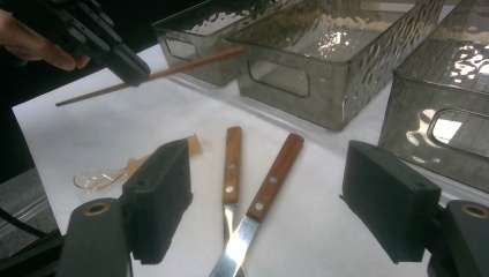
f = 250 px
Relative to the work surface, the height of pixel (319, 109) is 2.4 cm.
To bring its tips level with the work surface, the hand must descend 9.9 cm.
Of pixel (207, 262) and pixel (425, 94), pixel (425, 94) is higher.
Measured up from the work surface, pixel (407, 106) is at 5.7 cm.
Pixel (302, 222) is 0.0 cm above the work surface.
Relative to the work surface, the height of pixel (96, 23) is 12.3 cm.
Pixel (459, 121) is 5.6 cm above the work surface.
